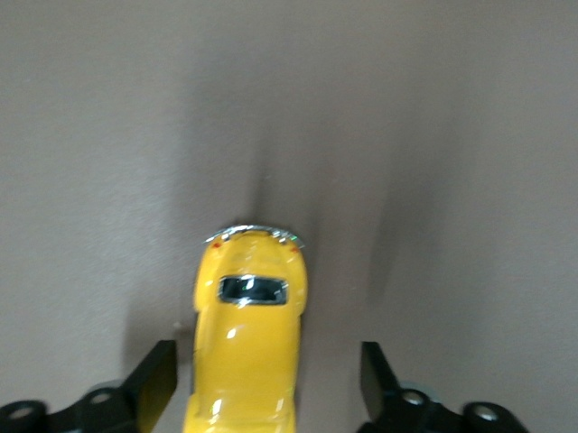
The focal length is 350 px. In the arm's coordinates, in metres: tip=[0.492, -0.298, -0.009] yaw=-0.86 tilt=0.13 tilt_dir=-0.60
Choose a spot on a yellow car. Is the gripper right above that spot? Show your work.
Yellow car: at (246, 346)
Going straight down, the gripper lands at: (269, 352)
Offset right in the image ≈ -0.010 m
Offset up in the image ≈ 0.019 m
Image right, in the arm's axes = (cos(yaw), sin(yaw)) = (cos(-0.86), sin(-0.86)) = (0.652, -0.758)
Image up, in the arm's axes = (-sin(yaw), cos(yaw)) = (0.758, 0.652)
Move = offset right · image right + offset up · image up = -0.010 · (0.652, -0.758) + 0.019 · (0.758, 0.652) = (0.008, 0.020) m
Goal = tip + move = (0.492, -0.298) + (0.008, 0.020) = (0.500, -0.278) m
Length of the move = √(0.008² + 0.020²) = 0.022 m
Lined up (within 0.02 m)? 0.022 ≥ 0.02, so no
